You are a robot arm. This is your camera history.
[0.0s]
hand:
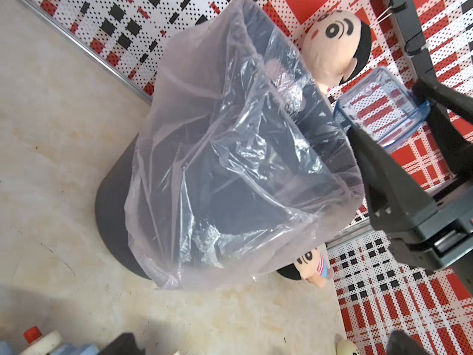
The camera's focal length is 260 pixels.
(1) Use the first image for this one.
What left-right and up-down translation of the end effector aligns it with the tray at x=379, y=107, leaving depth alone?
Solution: right 9.3 cm, up 5.7 cm
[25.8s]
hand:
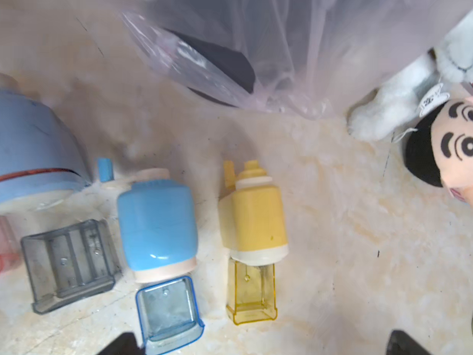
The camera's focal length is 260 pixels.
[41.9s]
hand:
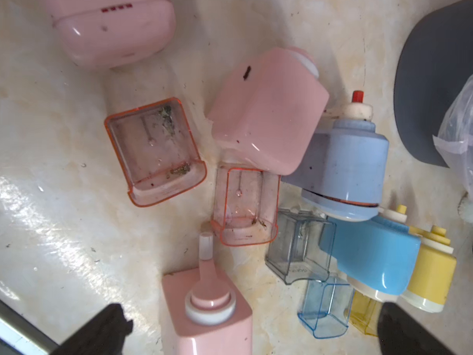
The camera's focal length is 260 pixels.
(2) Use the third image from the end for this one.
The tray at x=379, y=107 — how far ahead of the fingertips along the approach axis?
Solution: 14.8 cm
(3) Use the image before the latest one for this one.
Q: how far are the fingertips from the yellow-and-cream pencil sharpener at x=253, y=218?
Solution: 13.0 cm
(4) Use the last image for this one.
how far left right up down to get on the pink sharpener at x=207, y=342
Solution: left 2.7 cm, down 7.9 cm
